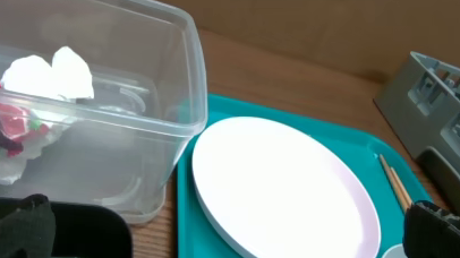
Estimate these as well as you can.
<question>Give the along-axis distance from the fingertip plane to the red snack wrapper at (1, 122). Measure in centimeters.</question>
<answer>The red snack wrapper at (1, 122): 10.0 cm.</answer>
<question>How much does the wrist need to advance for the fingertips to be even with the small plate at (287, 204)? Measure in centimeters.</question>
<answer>That'd be 18.7 cm.</answer>
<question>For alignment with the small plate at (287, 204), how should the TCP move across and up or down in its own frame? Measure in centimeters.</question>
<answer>The in-plane displacement from the gripper axis to the small plate at (287, 204) amounts to 5.2 cm to the right and 17.6 cm down.</answer>
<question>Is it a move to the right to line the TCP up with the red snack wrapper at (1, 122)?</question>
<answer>No</answer>
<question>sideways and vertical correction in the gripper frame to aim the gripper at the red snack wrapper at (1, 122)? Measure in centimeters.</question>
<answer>The sideways and vertical offset from the gripper's axis to the red snack wrapper at (1, 122) is 12.5 cm to the left and 3.4 cm down.</answer>
